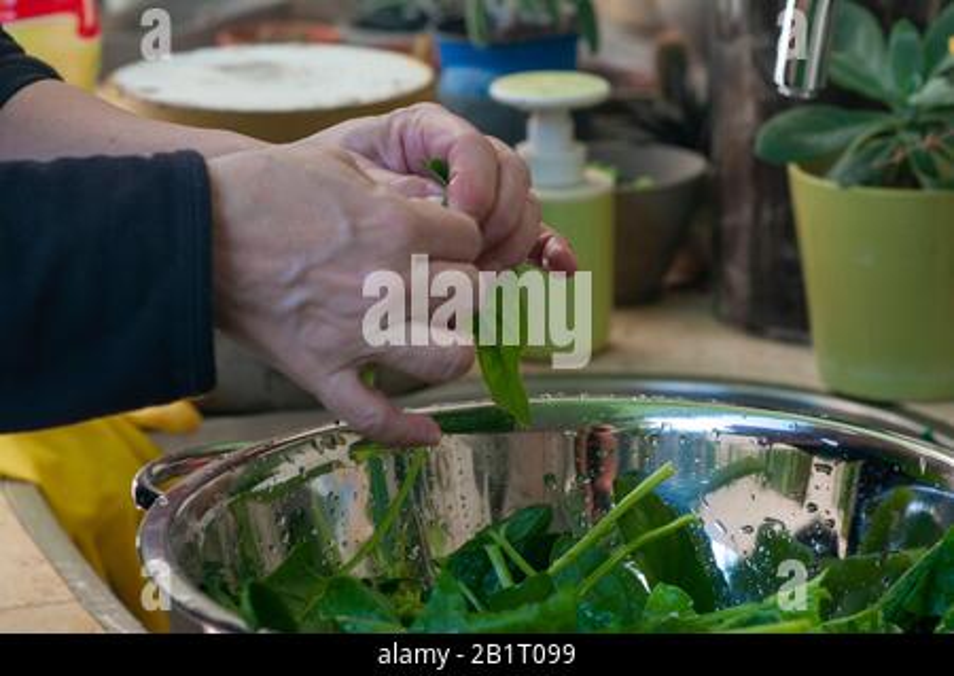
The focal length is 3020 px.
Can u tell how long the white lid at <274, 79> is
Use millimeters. approx. 221 mm
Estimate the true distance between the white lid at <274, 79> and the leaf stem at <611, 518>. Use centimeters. approx. 77.8 cm
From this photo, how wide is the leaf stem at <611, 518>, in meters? approx. 0.006 m
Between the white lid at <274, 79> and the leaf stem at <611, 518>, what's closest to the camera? the leaf stem
